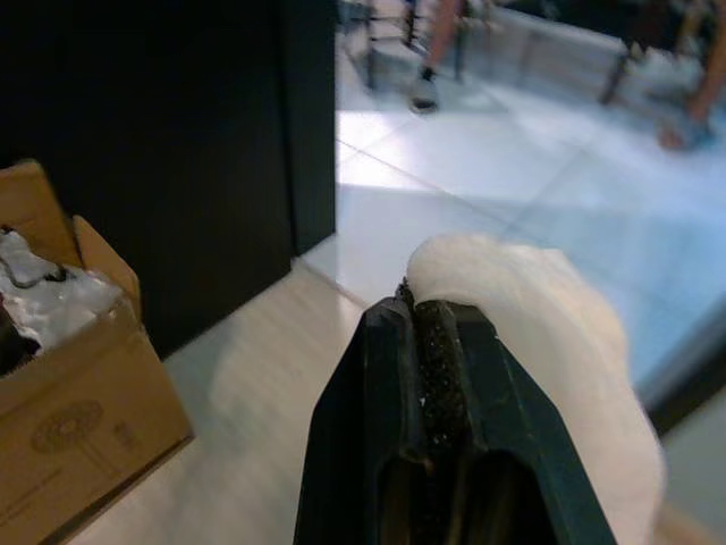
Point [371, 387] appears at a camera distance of six centimetres.
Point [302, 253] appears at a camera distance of one hundred thirteen centimetres.
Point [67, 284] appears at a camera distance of fifty centimetres.
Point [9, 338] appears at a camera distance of forty-seven centimetres.
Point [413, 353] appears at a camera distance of seven centimetres.
